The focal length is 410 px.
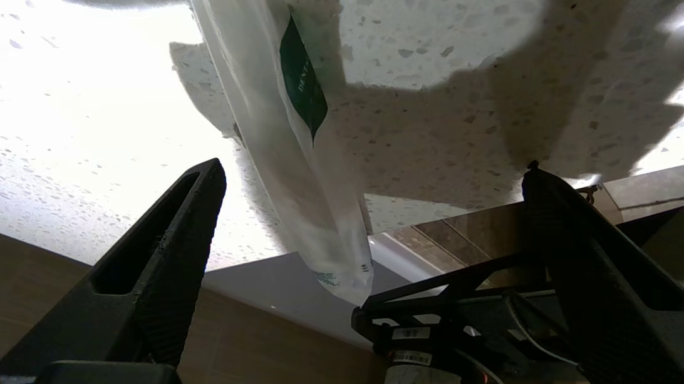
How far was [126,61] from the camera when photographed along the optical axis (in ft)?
0.395

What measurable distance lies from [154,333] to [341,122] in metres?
0.077

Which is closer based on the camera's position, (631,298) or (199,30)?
(631,298)

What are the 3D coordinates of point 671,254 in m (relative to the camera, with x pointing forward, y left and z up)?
(0.210, -0.172, -0.033)

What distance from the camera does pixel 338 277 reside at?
19.2 centimetres

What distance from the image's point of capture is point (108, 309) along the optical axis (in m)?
0.076

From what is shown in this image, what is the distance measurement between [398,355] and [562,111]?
0.968 ft

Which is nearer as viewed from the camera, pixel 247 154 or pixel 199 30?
pixel 199 30

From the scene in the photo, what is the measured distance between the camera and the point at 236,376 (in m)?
1.206

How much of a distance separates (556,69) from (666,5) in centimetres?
2.2

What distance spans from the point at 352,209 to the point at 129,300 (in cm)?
9.0

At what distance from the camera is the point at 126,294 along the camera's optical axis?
0.262 ft

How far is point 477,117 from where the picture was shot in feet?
0.377

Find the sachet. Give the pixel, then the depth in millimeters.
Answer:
(292, 156), 118 millimeters

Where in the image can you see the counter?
(442,44)

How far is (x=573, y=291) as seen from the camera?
10.3cm

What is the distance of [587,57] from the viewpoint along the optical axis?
0.093 m

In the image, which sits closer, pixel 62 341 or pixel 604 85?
pixel 62 341

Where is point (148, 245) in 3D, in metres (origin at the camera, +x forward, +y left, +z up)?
(0.095, 0.045, -0.013)
